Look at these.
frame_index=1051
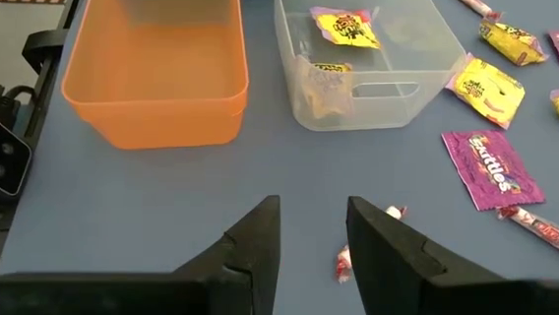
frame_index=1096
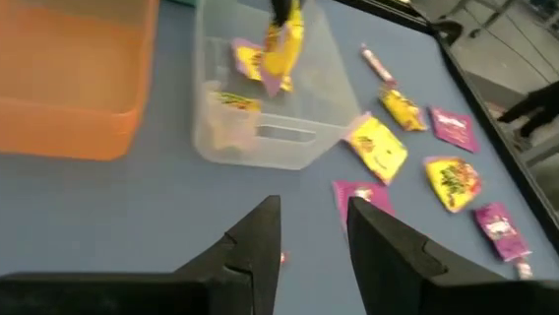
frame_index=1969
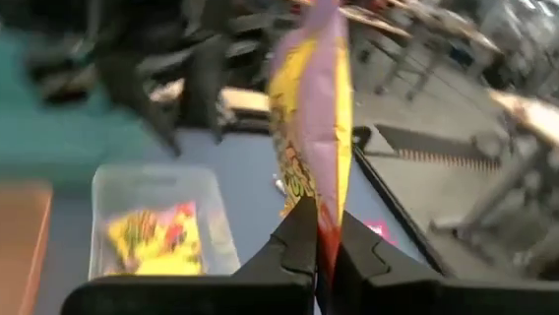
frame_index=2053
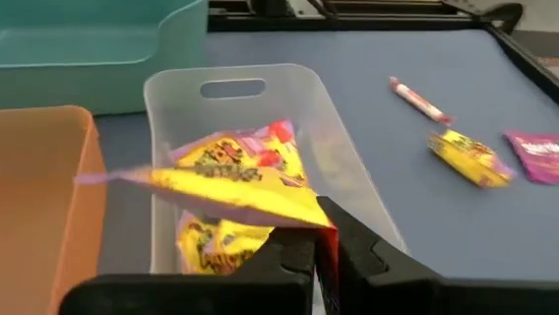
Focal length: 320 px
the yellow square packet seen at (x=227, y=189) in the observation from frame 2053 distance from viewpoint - 93 millimetres
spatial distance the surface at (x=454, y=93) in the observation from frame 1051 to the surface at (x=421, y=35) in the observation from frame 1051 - 83 millimetres
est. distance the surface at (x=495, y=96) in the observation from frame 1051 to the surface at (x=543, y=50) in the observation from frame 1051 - 148 millimetres
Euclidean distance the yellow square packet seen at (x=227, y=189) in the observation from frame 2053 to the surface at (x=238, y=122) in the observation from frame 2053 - 218 millimetres
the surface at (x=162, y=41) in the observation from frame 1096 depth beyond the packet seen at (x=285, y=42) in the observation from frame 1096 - 83 millimetres
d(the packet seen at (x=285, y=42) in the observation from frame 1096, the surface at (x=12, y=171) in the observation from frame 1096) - 221 millimetres
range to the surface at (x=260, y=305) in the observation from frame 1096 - 68 millimetres
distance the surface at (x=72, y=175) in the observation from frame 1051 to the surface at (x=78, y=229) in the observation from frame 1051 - 47 millimetres
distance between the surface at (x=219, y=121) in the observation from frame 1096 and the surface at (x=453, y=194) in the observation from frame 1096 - 309 millimetres
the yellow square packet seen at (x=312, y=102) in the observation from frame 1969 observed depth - 98 millimetres
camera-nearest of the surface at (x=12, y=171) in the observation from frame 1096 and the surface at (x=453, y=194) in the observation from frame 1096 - the surface at (x=12, y=171) in the observation from frame 1096
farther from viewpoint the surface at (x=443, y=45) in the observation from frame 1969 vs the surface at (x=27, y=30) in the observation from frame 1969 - the surface at (x=443, y=45) in the observation from frame 1969
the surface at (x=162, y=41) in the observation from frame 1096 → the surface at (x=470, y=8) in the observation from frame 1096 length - 4505 millimetres
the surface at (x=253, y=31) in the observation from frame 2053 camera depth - 451 millimetres
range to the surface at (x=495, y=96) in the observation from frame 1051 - 338 millimetres
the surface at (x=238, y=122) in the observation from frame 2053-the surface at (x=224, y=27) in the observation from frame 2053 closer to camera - the surface at (x=238, y=122) in the observation from frame 2053
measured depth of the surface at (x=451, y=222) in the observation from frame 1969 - 2191 millimetres
